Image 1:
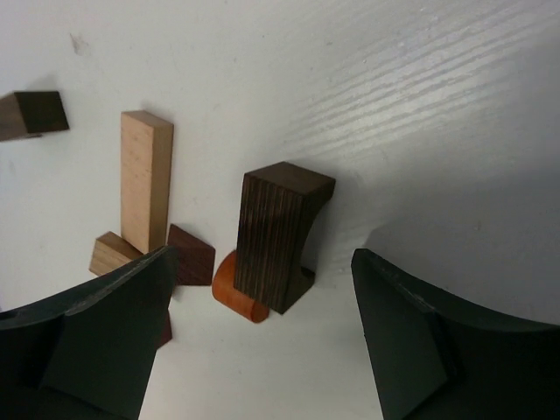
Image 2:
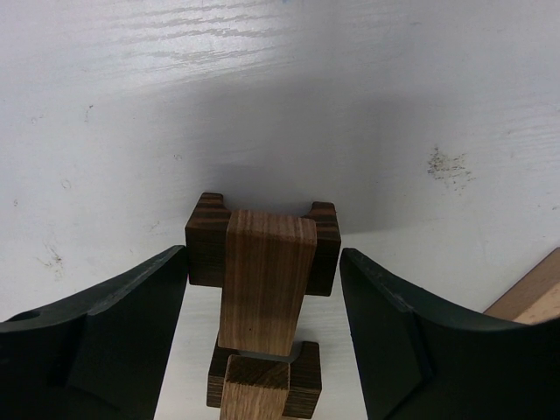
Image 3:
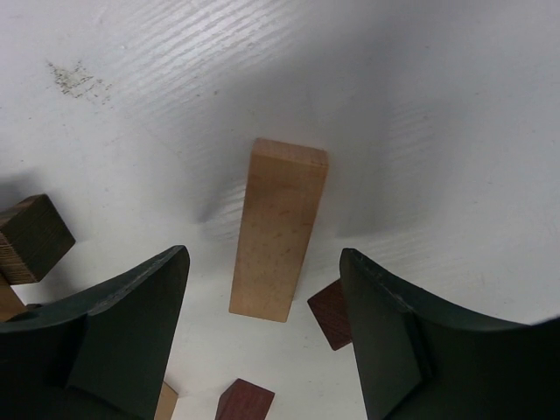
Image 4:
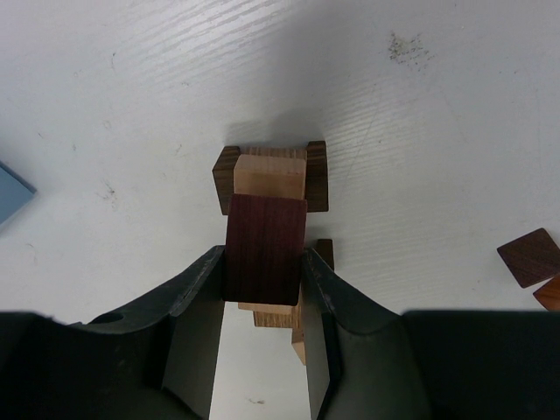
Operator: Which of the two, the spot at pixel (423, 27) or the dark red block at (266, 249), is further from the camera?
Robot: spot at pixel (423, 27)
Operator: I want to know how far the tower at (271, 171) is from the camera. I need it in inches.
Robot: 5.6
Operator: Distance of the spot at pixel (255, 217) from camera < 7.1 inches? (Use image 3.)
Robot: yes
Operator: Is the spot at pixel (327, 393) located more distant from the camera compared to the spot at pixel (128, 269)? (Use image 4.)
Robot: no
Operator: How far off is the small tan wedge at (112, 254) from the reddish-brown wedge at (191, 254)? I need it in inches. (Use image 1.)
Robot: 2.5
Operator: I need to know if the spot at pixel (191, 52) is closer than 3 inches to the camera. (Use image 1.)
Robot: no
